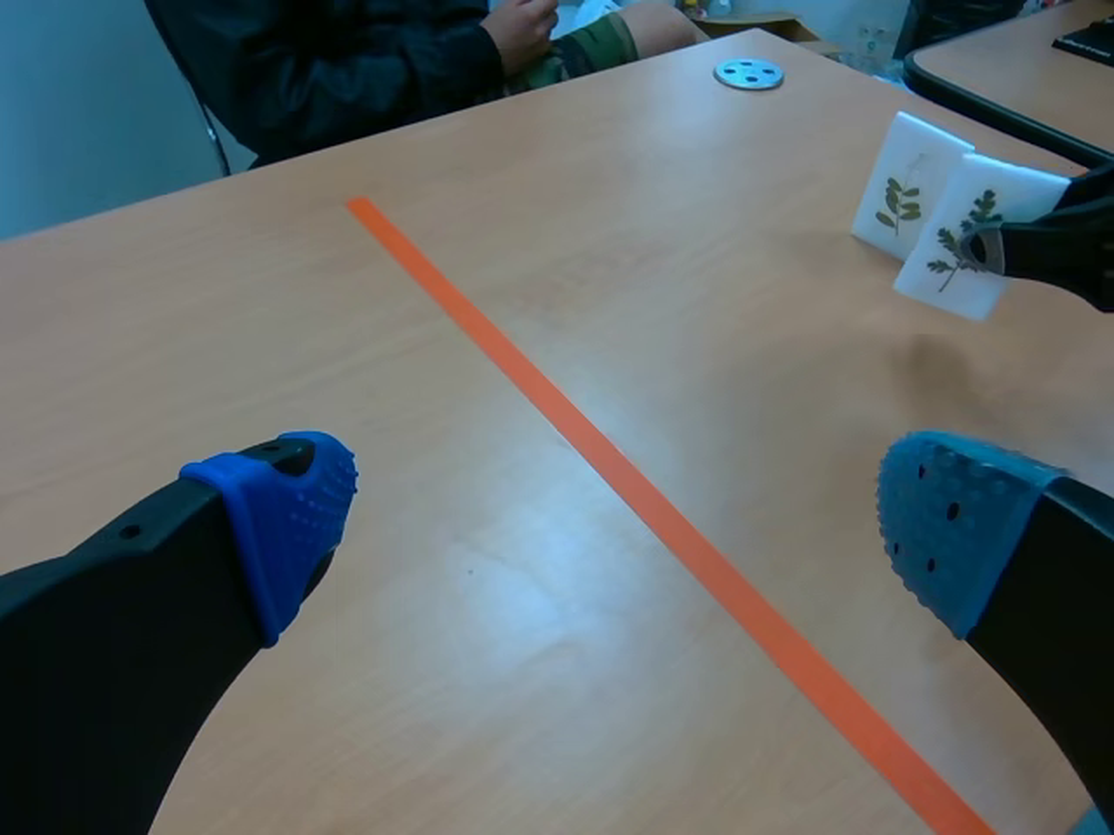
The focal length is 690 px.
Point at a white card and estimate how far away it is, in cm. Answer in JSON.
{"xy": [918, 157], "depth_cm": 47.0}
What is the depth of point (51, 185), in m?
0.93
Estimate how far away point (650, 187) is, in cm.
56.3
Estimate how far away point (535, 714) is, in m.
0.29
